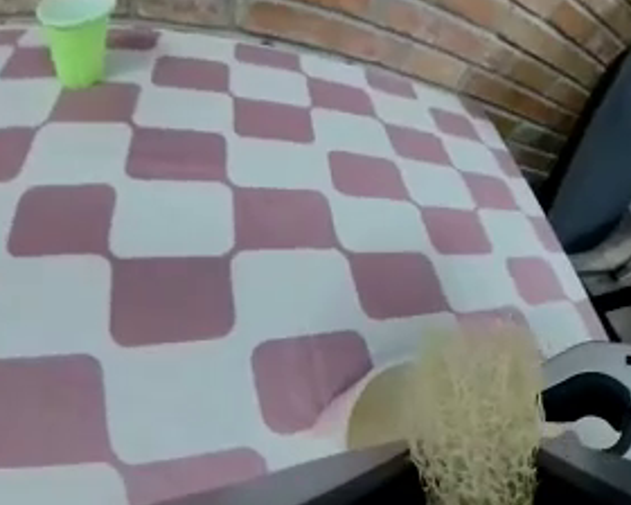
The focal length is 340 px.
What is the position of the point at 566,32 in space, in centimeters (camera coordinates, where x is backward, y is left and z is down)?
(-42.0, -38.2, -39.9)

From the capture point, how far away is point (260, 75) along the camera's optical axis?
422 mm

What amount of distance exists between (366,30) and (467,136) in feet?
0.710

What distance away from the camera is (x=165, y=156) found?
1.067ft

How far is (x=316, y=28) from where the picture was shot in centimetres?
45.1

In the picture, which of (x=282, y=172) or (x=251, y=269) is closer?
(x=251, y=269)

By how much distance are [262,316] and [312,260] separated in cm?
6.4

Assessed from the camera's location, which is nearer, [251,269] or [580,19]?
[251,269]

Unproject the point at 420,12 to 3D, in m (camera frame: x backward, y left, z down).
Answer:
(-0.427, -0.118, -0.347)

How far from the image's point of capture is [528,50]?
0.460m

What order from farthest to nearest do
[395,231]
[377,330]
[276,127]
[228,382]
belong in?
1. [276,127]
2. [395,231]
3. [377,330]
4. [228,382]

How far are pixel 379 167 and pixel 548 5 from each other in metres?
0.402

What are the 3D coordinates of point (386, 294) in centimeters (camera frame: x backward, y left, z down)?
(-29.2, -5.9, 3.6)

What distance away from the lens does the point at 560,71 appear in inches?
19.05

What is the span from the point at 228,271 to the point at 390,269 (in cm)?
13.5

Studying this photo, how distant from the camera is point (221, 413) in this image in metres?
0.221

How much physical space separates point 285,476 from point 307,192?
0.286 metres

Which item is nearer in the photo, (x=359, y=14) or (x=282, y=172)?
(x=282, y=172)

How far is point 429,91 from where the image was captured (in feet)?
1.706

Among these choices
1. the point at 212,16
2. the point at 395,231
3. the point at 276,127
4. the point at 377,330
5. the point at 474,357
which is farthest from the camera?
the point at 212,16

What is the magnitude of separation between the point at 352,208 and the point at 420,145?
164 millimetres

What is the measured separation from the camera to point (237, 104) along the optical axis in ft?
1.258

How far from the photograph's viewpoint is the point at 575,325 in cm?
31.5
